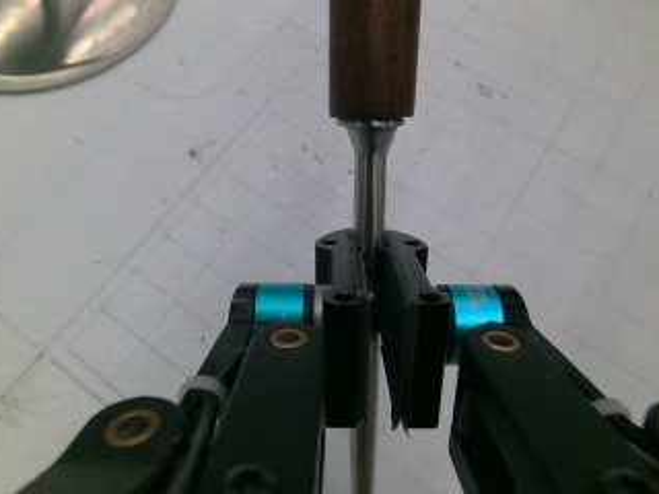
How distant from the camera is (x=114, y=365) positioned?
0.174 meters

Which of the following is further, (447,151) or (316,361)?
(447,151)

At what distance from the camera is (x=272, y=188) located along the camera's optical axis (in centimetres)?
20.4

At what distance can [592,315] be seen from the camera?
180mm

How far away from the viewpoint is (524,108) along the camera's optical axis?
0.220m

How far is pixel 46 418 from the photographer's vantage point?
0.547ft

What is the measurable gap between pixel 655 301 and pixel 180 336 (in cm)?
19.3

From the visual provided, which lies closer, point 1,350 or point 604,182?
point 1,350

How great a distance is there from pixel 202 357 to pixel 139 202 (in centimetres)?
7.8

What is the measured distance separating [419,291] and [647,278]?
0.518 ft

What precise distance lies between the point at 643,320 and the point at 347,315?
161 mm

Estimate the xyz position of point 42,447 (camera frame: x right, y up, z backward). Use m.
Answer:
(-0.106, -0.074, -0.163)

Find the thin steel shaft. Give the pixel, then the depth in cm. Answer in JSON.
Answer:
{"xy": [365, 180], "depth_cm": 9.6}

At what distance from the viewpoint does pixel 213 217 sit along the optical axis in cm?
19.9

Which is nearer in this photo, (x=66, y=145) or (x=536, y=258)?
(x=536, y=258)

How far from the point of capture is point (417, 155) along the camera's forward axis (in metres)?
0.210

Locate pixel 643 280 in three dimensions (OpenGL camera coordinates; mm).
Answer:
(130, -14, -186)

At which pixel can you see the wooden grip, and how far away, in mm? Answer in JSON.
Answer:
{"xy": [375, 56], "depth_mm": 84}

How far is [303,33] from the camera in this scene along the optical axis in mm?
240
